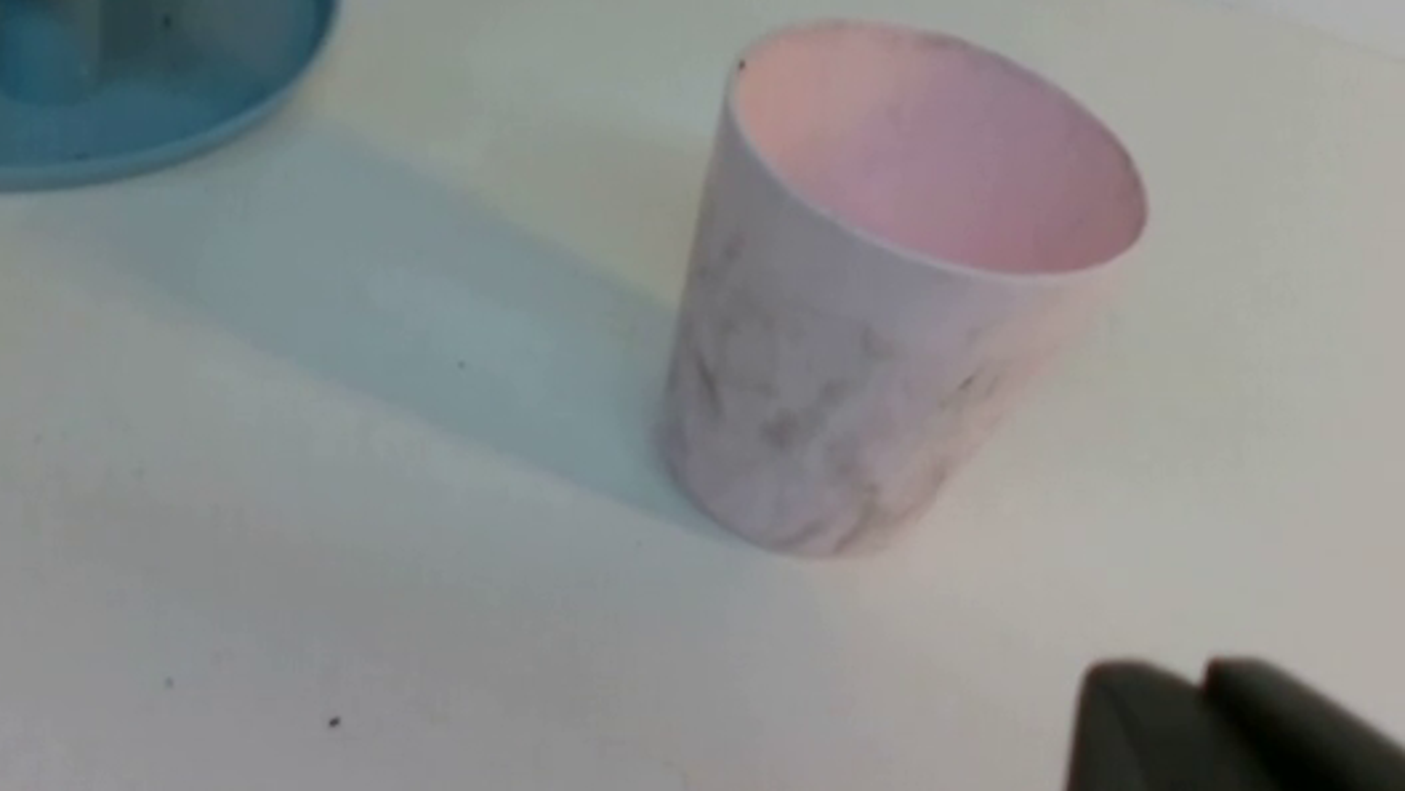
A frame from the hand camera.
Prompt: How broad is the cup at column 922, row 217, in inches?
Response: 2.6 in.

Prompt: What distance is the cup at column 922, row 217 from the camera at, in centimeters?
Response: 32.9 cm.

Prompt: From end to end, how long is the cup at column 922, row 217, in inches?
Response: 3.9 in.

